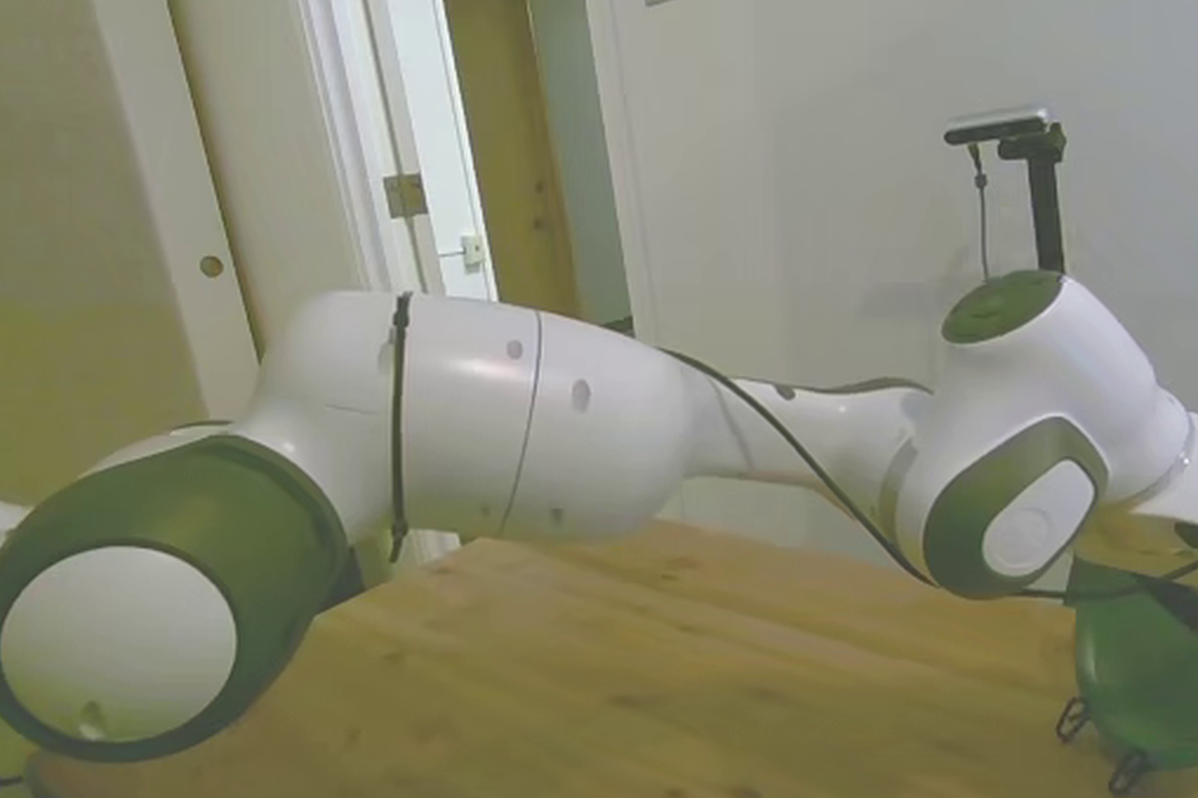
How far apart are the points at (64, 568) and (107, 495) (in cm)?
2.6
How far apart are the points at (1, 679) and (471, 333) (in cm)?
20.0
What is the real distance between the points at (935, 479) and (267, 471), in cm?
31.4
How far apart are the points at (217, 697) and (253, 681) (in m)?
0.012
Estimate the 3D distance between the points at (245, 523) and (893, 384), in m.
0.394
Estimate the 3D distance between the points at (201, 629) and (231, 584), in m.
0.017
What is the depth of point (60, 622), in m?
0.297
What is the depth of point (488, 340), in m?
0.396
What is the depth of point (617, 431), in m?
0.401
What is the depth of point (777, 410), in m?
0.554
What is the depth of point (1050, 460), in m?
0.464
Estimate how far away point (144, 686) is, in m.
0.306
